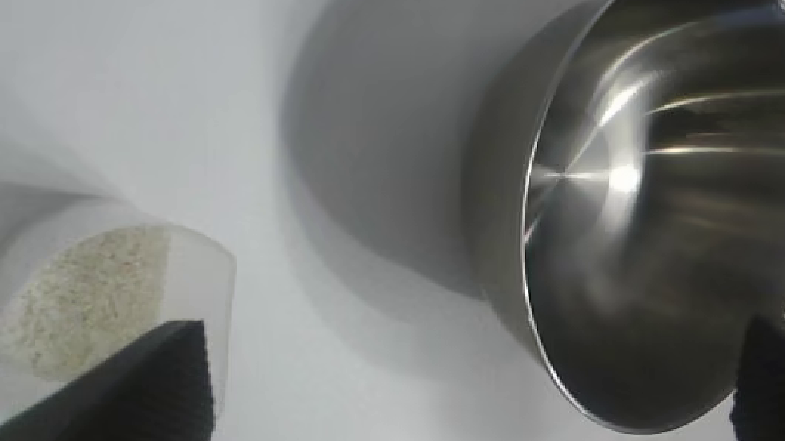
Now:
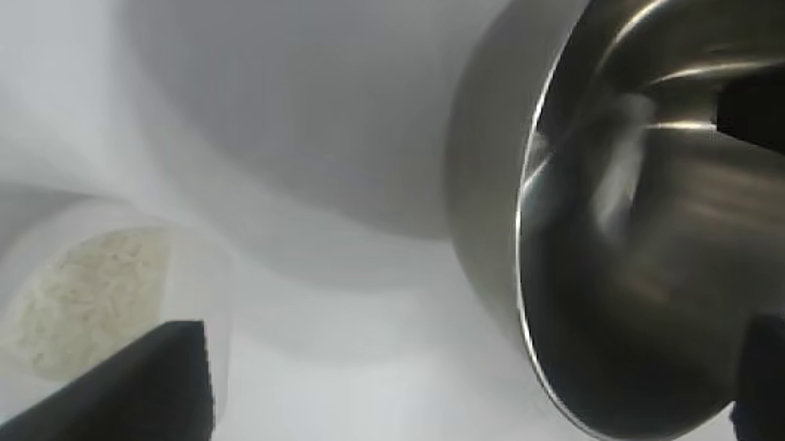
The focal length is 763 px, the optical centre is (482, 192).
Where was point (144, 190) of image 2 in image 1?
[142, 189]
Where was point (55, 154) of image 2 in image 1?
[53, 154]
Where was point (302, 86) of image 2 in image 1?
[301, 86]
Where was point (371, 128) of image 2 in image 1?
[370, 127]
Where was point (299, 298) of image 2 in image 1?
[298, 298]
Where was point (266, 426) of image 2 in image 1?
[266, 427]
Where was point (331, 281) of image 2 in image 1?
[331, 281]
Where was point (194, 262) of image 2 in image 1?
[193, 262]
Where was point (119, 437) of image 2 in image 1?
on the gripper
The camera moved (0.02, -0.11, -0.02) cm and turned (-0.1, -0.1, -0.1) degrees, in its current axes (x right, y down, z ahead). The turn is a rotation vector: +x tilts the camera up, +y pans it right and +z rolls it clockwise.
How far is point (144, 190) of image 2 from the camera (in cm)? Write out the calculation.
Same point in image 1: (142, 189)
Lens distortion: small
Without the rotation = (142, 189) rotated by (0.1, 0.1, 0.1) degrees = (144, 187)
Parallax in y = 187 - 190 = -3 px, too small to triangulate
Depth ≈ 29.4 cm
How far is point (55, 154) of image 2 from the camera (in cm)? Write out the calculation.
Same point in image 1: (53, 154)
Lens distortion: small
Without the rotation = (53, 154) rotated by (0.1, 0.1, 0.1) degrees = (55, 152)
Parallax in y = 152 - 154 = -2 px, too small to triangulate
Depth ≈ 27.4 cm
